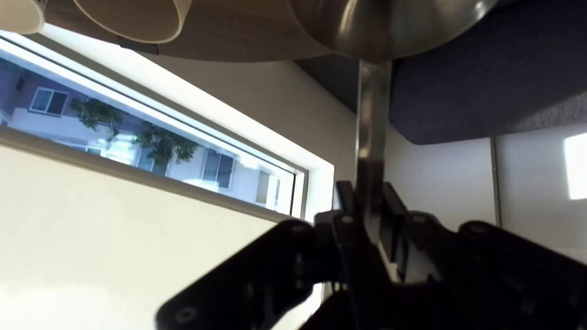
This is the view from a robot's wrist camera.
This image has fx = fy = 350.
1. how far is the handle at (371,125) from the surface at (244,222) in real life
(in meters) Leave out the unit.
1.062
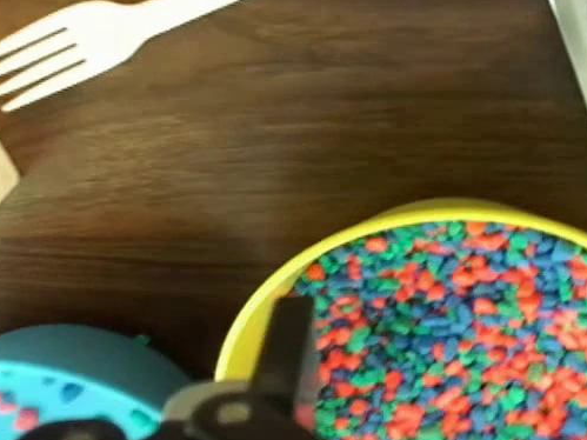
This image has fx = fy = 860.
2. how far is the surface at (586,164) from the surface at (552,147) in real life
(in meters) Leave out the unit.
0.015
